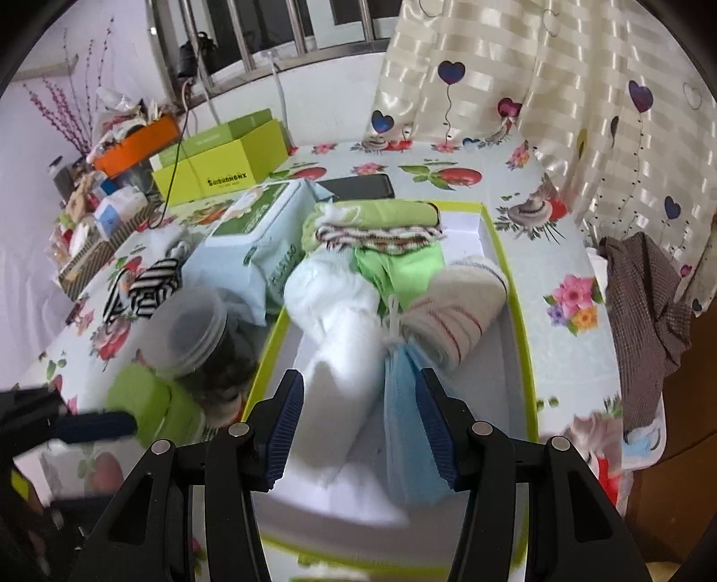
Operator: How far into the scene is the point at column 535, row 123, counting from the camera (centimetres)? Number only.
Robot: 32.2
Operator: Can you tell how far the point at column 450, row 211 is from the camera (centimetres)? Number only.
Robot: 24.2
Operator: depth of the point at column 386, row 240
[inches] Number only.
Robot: 7.8
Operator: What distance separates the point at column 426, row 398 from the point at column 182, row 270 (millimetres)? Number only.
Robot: 222
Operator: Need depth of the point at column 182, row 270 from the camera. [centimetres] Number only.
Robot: 20.8
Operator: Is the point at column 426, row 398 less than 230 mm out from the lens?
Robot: Yes.
